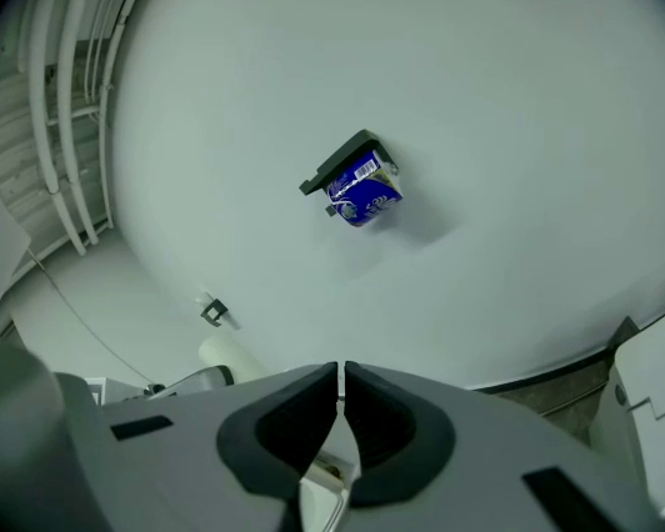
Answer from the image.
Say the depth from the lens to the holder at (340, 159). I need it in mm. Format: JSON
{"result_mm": 305}
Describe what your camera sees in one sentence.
A gripper with dark fingertips is in front of a pale wall, where a blue package sits in a black holder, with a smaller black fixture lower down and pipes visible at the upper left.
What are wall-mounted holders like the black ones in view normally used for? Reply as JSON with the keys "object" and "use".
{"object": "wall-mounted holder", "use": "keeping an item in place on a wall"}
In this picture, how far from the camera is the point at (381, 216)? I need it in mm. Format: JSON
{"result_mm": 423}
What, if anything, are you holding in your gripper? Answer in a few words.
Nothing that can be seen.
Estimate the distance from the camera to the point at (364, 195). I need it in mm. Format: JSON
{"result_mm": 286}
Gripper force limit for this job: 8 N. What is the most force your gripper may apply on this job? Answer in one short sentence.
The gripper may apply at most 8 N.
